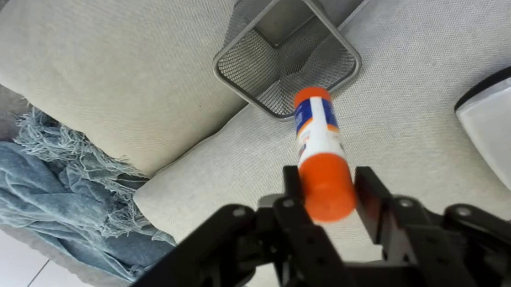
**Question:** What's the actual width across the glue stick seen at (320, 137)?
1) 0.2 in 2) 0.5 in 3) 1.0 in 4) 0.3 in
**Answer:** 3

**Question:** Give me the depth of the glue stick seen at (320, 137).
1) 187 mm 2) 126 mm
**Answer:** 1

